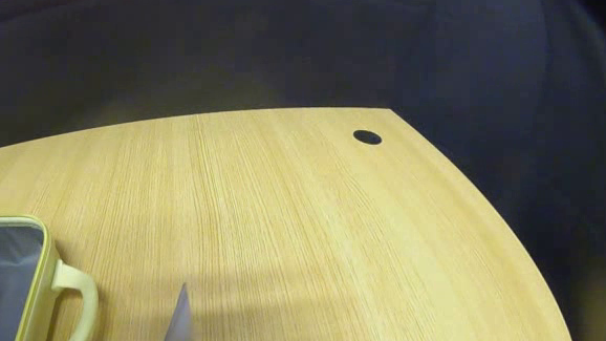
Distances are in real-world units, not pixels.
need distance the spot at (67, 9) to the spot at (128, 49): approx. 13.7 cm
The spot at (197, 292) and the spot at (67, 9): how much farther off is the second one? approx. 8.1 cm
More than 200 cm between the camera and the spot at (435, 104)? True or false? false
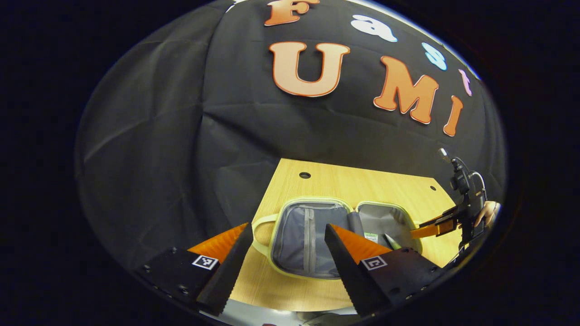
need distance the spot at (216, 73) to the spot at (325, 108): approx. 55.8 cm
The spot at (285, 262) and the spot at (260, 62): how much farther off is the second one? approx. 19.8 cm
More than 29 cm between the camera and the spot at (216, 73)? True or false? true
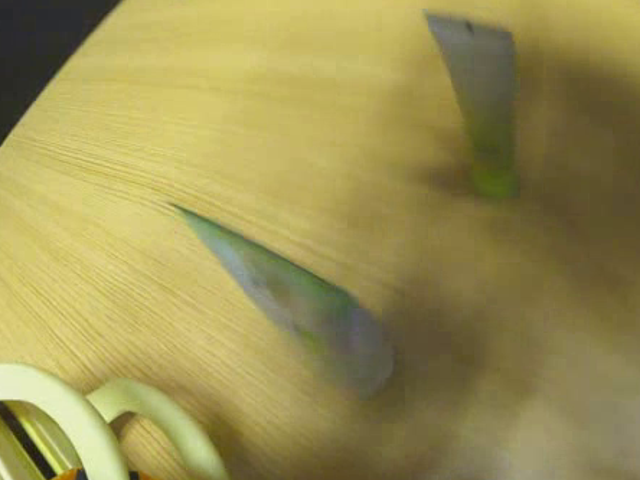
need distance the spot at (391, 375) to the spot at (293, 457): approx. 6.5 cm
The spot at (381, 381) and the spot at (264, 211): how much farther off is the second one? approx. 7.1 cm
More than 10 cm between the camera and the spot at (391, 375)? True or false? true
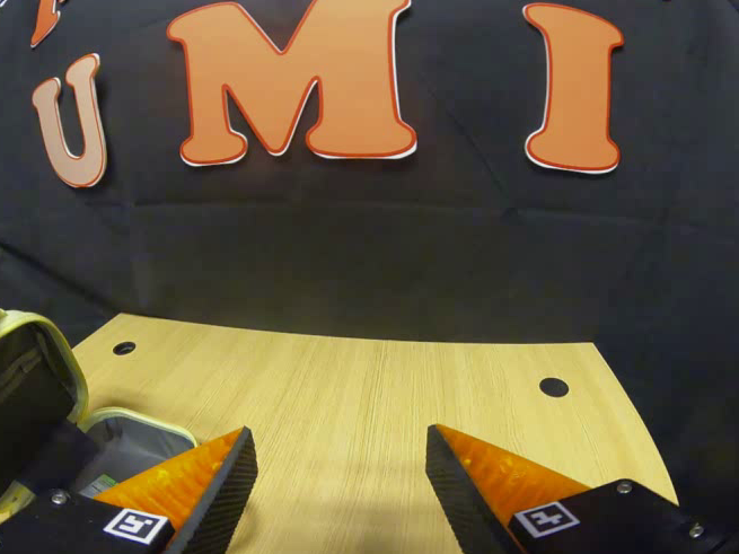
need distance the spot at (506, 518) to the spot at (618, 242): approx. 60.8 cm
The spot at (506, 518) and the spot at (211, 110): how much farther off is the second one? approx. 36.9 cm
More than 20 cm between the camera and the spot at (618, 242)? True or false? true
